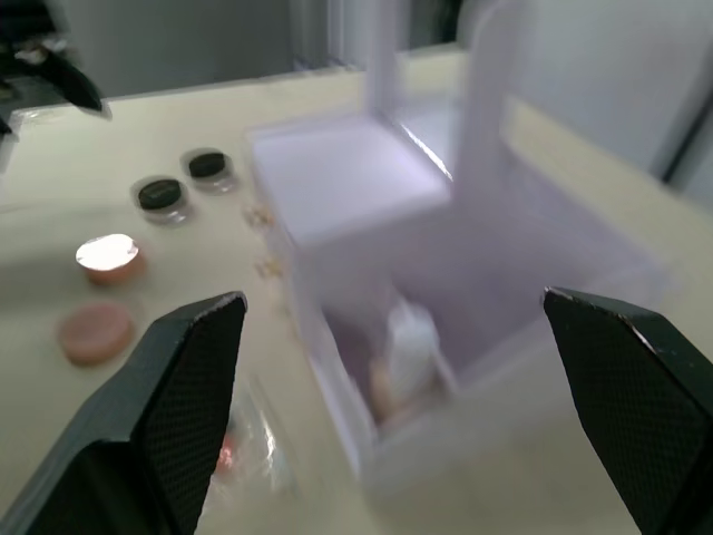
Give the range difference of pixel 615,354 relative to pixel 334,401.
roughly -0.203 m
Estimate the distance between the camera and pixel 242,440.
roughly 0.281 m
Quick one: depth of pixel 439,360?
roughly 0.199 m
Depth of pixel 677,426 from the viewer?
roughly 0.061 m
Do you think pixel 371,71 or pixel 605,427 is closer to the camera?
pixel 605,427
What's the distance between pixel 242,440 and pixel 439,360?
roughly 0.154 m
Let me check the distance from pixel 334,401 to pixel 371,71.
roughly 0.261 m
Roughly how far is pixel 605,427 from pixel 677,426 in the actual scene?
roughly 0.018 m
